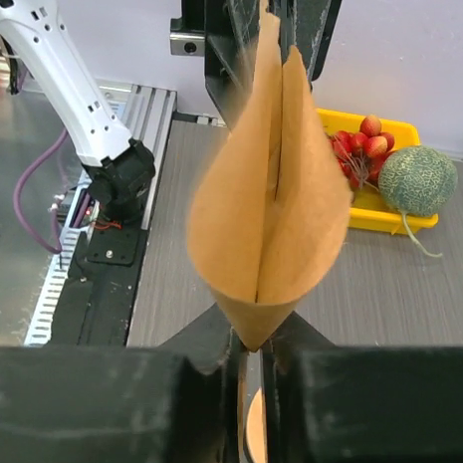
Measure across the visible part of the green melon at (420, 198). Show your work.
Actual size ≈ 10.0 cm
Opposite edges: (380, 189), (444, 204)
Size in pixels = √((444 − 380)² + (204 − 189)²) = 66 px
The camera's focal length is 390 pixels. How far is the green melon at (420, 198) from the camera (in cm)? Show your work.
Depth = focal length × actual size ÷ size in pixels = 390 × 10.0 ÷ 66 = 59.1 cm
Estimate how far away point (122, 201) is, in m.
0.55
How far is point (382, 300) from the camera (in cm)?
63.7
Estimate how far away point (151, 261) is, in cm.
60.6
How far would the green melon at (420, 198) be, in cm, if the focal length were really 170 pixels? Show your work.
Depth = focal length × actual size ÷ size in pixels = 170 × 10.0 ÷ 66 = 25.8 cm
